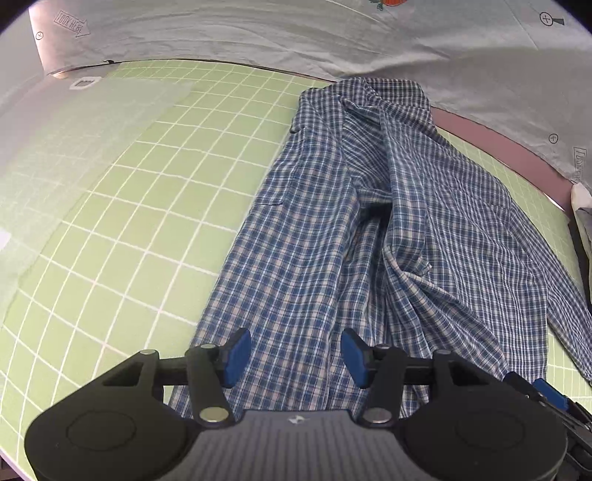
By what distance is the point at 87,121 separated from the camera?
0.987 ft

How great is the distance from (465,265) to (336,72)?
0.379m

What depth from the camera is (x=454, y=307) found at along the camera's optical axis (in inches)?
9.08

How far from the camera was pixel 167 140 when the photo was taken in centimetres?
29.7

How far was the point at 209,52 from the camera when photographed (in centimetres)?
39.5

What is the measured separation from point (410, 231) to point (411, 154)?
0.172 m

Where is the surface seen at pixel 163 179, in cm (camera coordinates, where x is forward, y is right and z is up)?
(27.1, -14.7, 10.3)

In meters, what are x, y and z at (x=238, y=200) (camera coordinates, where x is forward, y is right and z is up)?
(0.272, -0.059, 0.072)

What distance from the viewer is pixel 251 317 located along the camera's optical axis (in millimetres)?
212

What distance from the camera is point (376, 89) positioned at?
392 millimetres

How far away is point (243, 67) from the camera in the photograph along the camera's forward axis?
0.402 m

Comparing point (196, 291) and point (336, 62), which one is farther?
point (336, 62)

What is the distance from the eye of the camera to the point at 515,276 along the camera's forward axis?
28.7cm

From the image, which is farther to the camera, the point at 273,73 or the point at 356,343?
the point at 273,73

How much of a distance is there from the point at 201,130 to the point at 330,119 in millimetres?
167

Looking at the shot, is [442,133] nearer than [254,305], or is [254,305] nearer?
[254,305]

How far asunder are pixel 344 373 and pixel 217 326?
0.101 meters

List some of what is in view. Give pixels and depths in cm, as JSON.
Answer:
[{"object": "shirt", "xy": [370, 229], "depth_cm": 25.6}]
